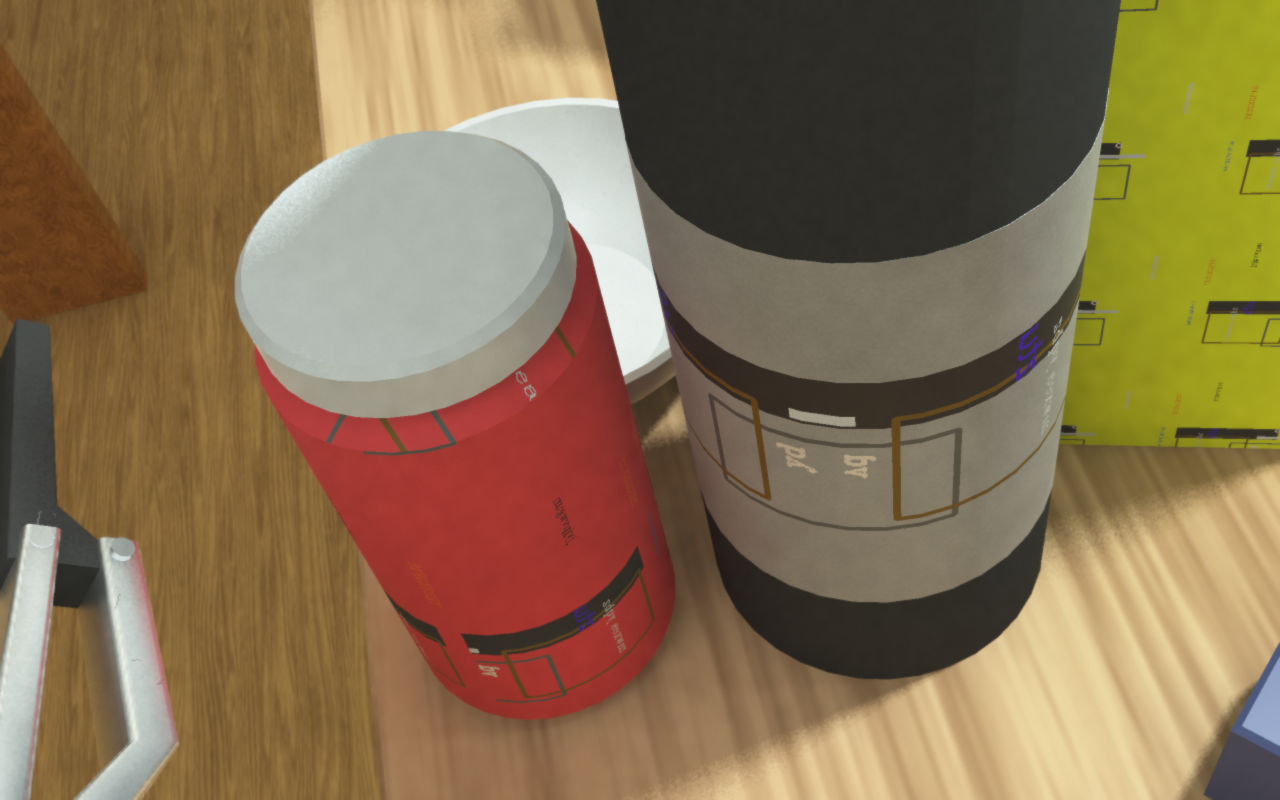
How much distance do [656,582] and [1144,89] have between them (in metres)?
0.16

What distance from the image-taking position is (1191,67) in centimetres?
28.1

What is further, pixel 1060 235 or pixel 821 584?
pixel 821 584

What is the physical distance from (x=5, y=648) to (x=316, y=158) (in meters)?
1.65

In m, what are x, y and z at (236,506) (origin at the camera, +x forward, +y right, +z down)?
(1.499, -0.432, 0.114)

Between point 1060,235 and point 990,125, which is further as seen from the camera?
point 1060,235

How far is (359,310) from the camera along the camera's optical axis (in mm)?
258

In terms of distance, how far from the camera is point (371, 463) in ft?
0.88

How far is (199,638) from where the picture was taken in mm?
1405

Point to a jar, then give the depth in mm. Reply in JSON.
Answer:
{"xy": [465, 413], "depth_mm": 261}

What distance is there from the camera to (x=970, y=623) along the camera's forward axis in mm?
339

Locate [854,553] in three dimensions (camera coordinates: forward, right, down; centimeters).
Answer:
(30.6, 4.7, 3.4)

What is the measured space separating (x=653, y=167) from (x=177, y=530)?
4.446 feet

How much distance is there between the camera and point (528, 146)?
17.83 inches

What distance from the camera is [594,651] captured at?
1.105ft

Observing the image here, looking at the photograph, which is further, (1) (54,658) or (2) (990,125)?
(1) (54,658)

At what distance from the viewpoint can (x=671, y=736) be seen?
0.35m

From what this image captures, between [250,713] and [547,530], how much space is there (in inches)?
44.96
